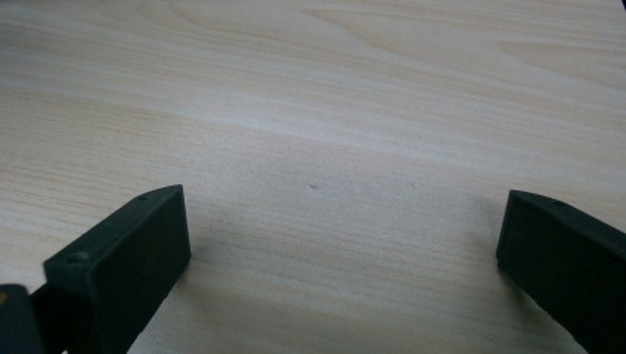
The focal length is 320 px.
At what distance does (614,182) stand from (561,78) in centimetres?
3.6

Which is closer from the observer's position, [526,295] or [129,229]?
[129,229]

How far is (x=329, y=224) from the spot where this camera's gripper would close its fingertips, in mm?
37

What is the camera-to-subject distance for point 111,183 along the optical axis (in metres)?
0.08

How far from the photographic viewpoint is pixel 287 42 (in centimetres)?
10.6

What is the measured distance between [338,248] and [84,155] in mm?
71

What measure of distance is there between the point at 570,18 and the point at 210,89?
0.414 ft

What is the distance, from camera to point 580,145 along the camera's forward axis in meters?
0.09

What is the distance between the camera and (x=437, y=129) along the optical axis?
89mm

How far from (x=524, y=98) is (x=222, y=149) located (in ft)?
0.29

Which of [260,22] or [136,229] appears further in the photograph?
[260,22]

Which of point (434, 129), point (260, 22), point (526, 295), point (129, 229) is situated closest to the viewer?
point (129, 229)

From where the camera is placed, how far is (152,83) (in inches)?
3.81

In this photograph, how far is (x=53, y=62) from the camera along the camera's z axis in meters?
0.10

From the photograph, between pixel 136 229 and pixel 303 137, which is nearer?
pixel 136 229

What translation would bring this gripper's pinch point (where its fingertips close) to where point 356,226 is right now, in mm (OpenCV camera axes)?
(1, 5, -37)

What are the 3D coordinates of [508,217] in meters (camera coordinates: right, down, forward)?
(0.038, 0.008, 0.062)

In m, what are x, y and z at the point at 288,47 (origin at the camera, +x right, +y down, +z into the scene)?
(-0.008, -0.042, 0.104)

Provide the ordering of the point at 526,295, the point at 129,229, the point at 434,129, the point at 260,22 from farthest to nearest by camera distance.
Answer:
the point at 260,22 > the point at 434,129 > the point at 526,295 > the point at 129,229

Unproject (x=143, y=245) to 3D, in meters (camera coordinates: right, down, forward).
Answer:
(-0.026, 0.011, 0.049)

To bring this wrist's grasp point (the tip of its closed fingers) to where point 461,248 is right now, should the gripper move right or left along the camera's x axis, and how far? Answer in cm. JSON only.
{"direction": "right", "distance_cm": 2.5}

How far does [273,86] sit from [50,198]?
65mm

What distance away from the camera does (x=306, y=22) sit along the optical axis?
11.0cm

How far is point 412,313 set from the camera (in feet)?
0.22

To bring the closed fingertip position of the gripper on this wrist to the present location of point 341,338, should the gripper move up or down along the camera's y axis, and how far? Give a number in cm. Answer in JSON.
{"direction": "down", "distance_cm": 2.6}

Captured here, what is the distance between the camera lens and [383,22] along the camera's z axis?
0.363 ft

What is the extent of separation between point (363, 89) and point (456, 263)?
0.178 ft
